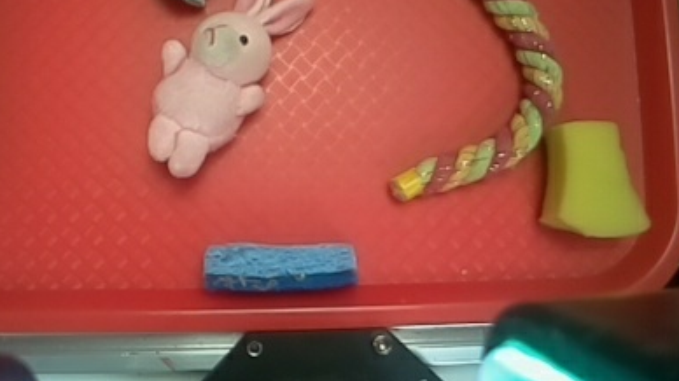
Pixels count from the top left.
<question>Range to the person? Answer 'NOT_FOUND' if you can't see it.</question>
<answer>NOT_FOUND</answer>
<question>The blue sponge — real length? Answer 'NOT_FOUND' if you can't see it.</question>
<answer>Estimated 0.069m.</answer>
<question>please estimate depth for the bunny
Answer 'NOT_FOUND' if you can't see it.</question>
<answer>Its depth is about 0.254m.</answer>
